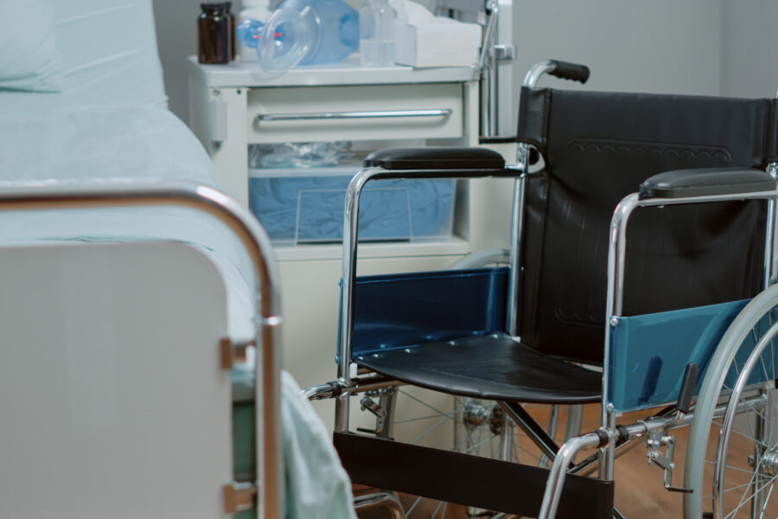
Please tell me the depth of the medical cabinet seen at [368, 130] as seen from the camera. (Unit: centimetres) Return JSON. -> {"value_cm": 252.3}
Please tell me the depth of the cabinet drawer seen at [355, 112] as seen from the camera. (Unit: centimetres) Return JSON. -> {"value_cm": 251.7}
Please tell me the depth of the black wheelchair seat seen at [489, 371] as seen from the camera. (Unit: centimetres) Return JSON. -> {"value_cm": 211.3}
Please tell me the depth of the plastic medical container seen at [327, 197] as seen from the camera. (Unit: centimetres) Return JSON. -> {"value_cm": 255.7}
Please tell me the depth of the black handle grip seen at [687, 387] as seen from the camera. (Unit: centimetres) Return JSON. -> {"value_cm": 193.2}
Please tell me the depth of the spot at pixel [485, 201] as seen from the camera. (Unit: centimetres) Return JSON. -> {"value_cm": 254.7}
